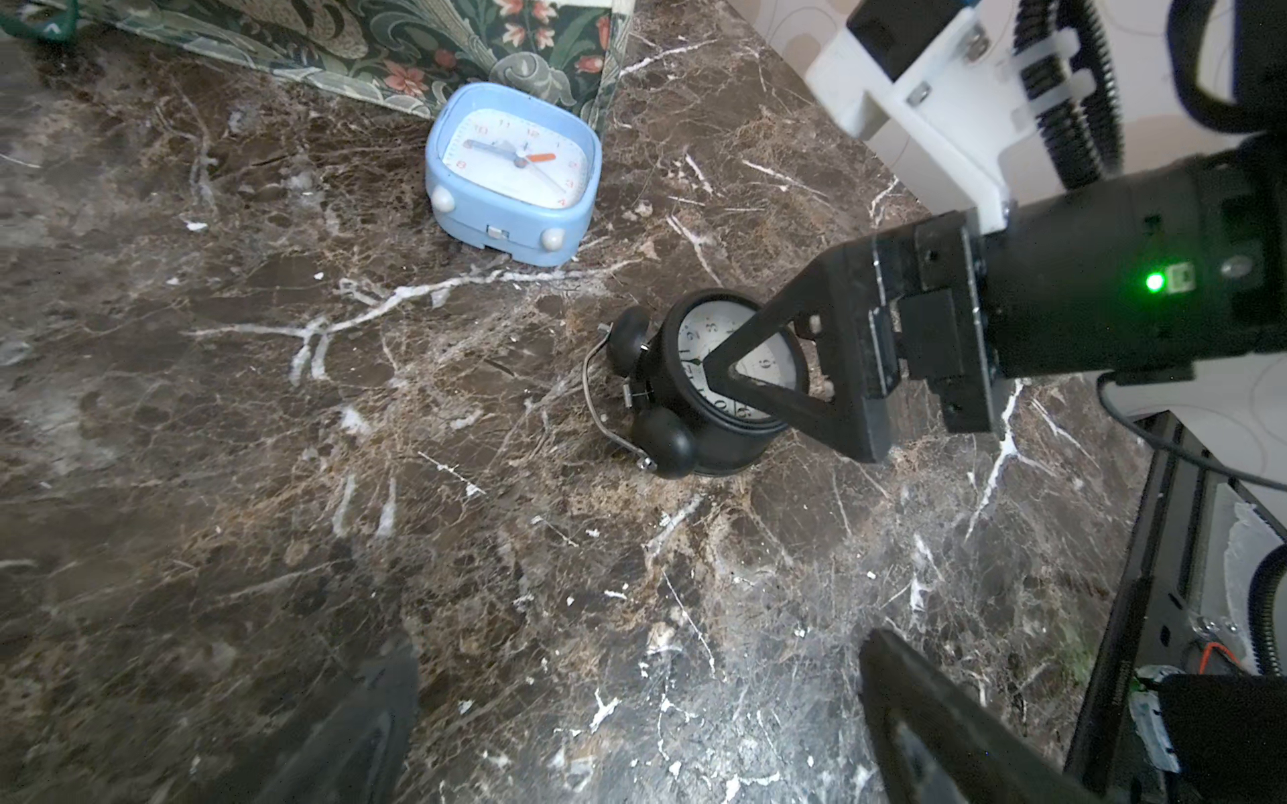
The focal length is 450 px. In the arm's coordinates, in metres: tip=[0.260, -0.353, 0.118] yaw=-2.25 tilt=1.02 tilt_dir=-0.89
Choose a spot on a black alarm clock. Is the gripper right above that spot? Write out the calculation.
Black alarm clock: at (694, 431)
Going straight down, the gripper lands at: (552, 665)
Offset right in the image ≈ 0.051 m
Offset up in the image ≈ 0.088 m
Image right, in the arm's axes = (cos(yaw), sin(yaw)) = (cos(-2.25), sin(-2.25)) = (-0.628, -0.778)
Image up, in the arm's axes = (-sin(yaw), cos(yaw)) = (0.778, -0.628)
Move = offset right * image right + offset up * image up = 0.051 * (-0.628, -0.778) + 0.088 * (0.778, -0.628) = (0.036, -0.095) m
New position = tip + move = (0.260, -0.353) + (0.036, -0.095) = (0.296, -0.448) m
Length of the move = sqrt(0.036^2 + (-0.095)^2) = 0.102 m
Lined up (within 0.02 m)? 0.102 >= 0.02, so no
